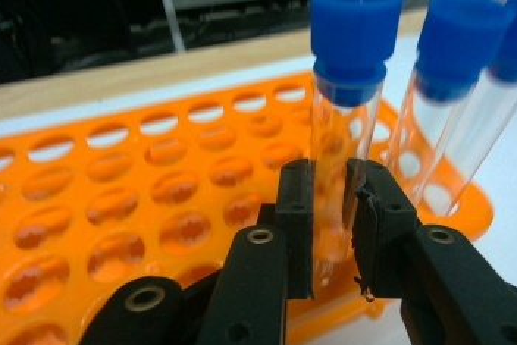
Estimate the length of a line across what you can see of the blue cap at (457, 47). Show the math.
Physical span: about 1.5 cm
Endpoints: (421, 37), (491, 58)
Apparent span = sqrt((491 - 421)^2 + (58 - 37)^2) = 73 px
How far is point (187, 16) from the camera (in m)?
1.804
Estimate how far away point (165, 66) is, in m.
0.324
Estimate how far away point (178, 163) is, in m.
0.132
